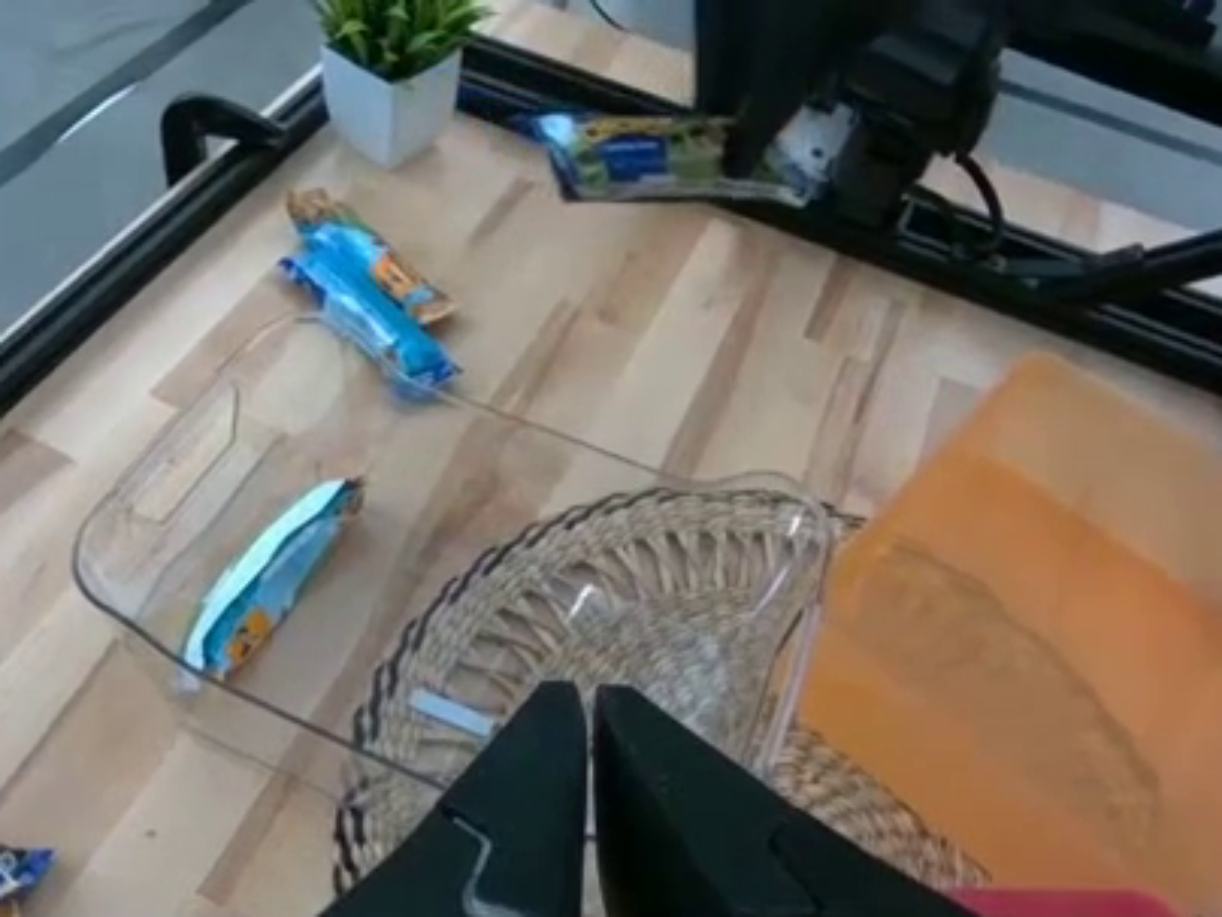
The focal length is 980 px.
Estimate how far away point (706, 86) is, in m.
0.352
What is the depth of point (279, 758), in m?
0.418
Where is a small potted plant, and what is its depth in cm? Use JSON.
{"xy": [373, 49], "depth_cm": 59.5}
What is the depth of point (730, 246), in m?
0.650
